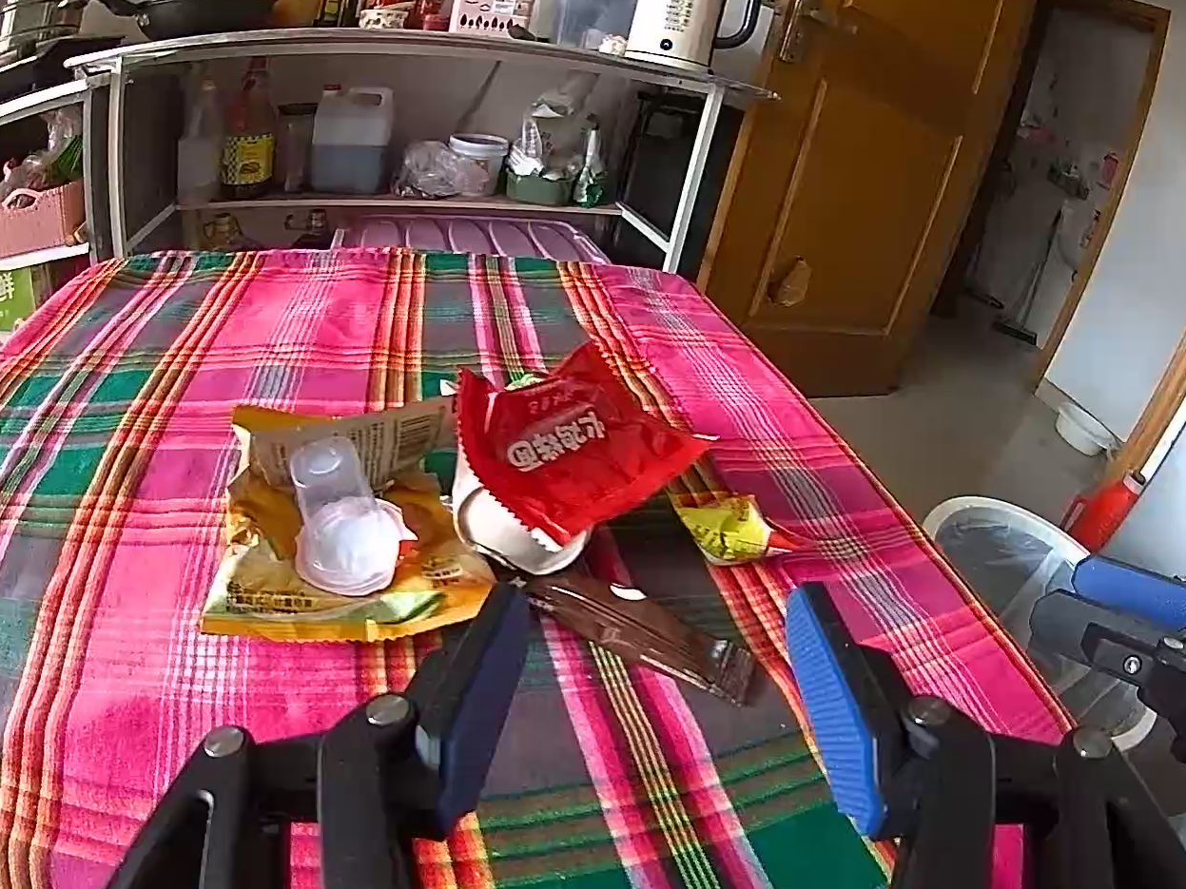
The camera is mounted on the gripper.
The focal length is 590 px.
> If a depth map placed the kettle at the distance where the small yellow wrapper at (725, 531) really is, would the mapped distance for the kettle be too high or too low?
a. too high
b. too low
b. too low
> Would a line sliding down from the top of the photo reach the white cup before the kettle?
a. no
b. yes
a. no
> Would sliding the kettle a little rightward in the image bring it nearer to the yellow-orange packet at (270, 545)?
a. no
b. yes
a. no
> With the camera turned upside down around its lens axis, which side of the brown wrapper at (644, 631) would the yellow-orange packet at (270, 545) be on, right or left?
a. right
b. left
a. right
